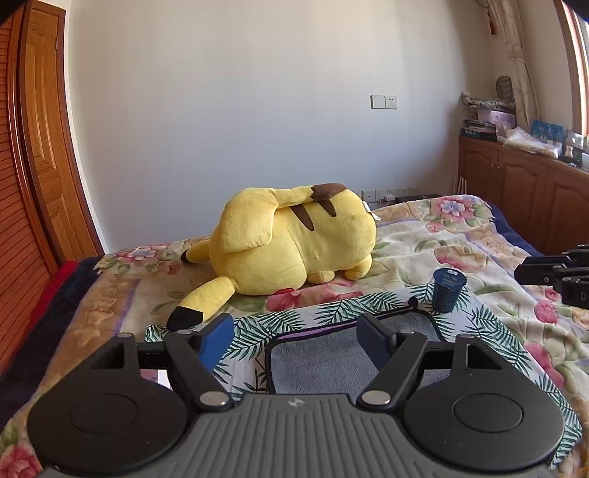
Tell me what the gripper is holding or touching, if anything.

The gripper isn't holding anything; its jaws are open.

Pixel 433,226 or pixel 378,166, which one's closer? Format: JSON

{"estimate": "pixel 433,226"}

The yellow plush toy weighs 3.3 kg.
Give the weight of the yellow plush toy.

3.3 kg

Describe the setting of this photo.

It is a bedroom with a bed covered in a floral bedspread.

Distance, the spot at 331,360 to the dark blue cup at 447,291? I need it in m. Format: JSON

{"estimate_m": 0.237}

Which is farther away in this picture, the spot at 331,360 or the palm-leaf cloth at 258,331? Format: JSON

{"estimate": "palm-leaf cloth"}

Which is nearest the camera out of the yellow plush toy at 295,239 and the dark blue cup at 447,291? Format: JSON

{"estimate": "dark blue cup"}

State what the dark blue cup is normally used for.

It is normally used for holding drinks.

